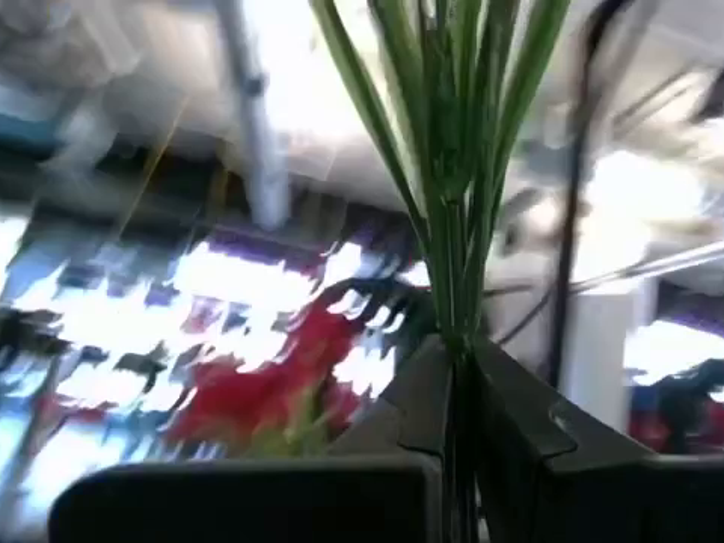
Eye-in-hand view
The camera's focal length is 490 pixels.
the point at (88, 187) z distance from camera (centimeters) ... 364
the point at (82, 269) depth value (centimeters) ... 351
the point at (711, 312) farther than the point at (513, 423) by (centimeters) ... 375
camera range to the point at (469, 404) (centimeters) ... 9
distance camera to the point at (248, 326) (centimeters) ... 364
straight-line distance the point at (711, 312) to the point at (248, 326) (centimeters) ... 377
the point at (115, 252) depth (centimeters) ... 358
